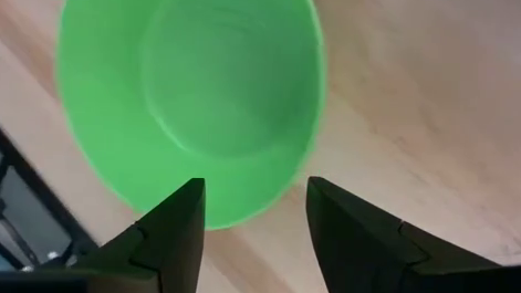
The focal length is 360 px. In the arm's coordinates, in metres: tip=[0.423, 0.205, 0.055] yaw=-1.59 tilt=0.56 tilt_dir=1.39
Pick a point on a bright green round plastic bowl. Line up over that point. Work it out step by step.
Bright green round plastic bowl: pixel (191, 59)
Going straight down, the gripper lands at: (285, 180)
Gap right in the image ≈ -0.067 m
Gap up in the image ≈ 0.036 m
Image right, in the arm's axes = (cos(yaw), sin(yaw)) = (cos(-1.59), sin(-1.59)) = (-0.019, -1.000)
Image up, in the arm's axes = (-sin(yaw), cos(yaw)) = (1.000, -0.019)
Move = gap right × image right + gap up × image up = -0.067 × (-0.019, -1.000) + 0.036 × (1.000, -0.019) = (0.037, 0.066) m
Target = tip + move = (0.423, 0.205) + (0.037, 0.066) = (0.460, 0.271) m
Length of the move = √(0.037² + 0.066²) = 0.076 m
Lined up already (within 0.02 m)? 0.076 ≥ 0.02, so no
